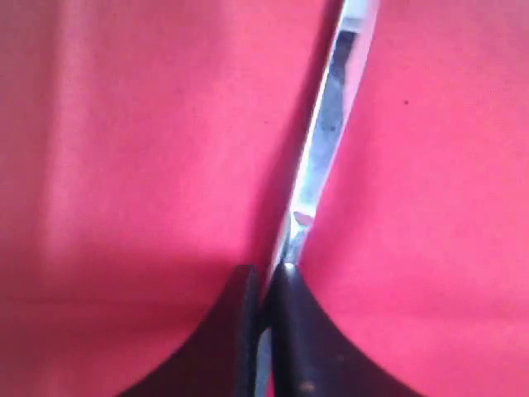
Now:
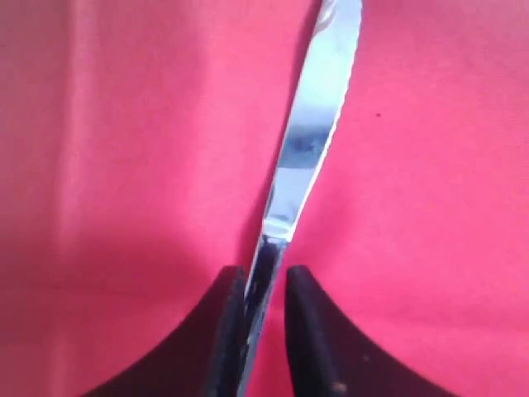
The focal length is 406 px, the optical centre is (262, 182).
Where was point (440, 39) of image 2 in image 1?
[466, 23]
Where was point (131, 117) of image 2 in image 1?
[132, 101]
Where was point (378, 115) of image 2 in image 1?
[406, 102]
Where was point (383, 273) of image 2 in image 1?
[408, 271]
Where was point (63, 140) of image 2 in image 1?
[50, 127]
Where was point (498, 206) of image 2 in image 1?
[520, 199]
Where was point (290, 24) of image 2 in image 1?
out of view
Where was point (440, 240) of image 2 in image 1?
[464, 235]
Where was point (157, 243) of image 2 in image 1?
[164, 245]
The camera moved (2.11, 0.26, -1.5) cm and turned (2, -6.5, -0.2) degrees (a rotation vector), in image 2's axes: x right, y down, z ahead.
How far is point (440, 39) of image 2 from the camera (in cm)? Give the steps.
Same point in image 1: (466, 23)
Lens distortion: small
Without the rotation = (466, 23) rotated by (-2, 6.5, 0.2) degrees = (525, 30)
Shift in x = 525 - 440 = 85 px
Pixels from centre = 525 - 262 = 263 px
Depth = (focal length * move right - pixels from centre * move ahead) / shift = (406 * 2.11 - 263 * (-1.5)) / 85 = (856.66 - (-394.5)) / 85 = 1251.16 / 85 = 14.7 cm
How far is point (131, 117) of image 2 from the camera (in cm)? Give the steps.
Same point in image 1: (132, 101)
Lens distortion: small
Without the rotation = (132, 101) rotated by (-2, 6.5, 0.2) degrees = (182, 117)
Shift in x = 182 - 131 = 51 px
Pixels from centre = 182 - 262 = -80 px
Depth = (focal length * move right - pixels from centre * move ahead) / shift = (406 * 2.11 - (-80) * (-1.5)) / 51 = (856.66 - 120) / 51 = 736.66 / 51 = 14.4 cm
